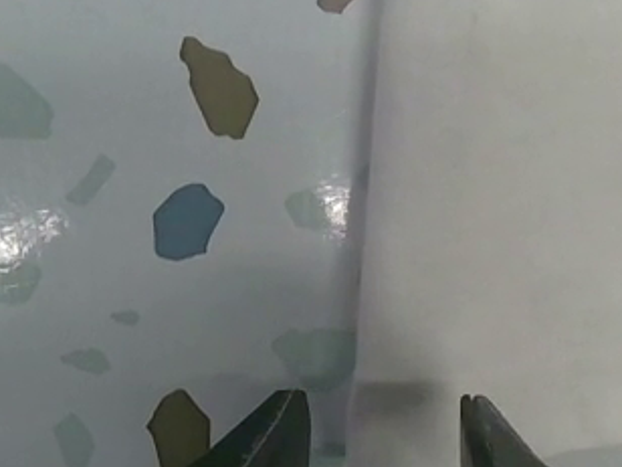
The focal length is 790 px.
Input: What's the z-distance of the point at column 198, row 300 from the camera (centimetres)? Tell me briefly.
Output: About 16.0 centimeters from the camera.
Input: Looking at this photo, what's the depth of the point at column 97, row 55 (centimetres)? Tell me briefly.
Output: It's 14.6 centimeters away.
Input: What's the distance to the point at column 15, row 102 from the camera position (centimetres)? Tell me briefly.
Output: Looks like 14.6 centimeters.
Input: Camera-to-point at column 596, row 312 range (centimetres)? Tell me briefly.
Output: 17.4 centimeters from the camera.
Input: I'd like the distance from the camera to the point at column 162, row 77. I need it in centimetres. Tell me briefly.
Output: Estimated at 14.9 centimeters.
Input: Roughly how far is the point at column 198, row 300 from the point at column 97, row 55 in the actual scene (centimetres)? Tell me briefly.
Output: Estimated: 4.9 centimeters.
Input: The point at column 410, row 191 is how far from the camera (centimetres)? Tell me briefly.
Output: It's about 16.2 centimeters away.
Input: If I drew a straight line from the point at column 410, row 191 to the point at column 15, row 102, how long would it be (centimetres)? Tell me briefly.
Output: Roughly 7.4 centimeters.
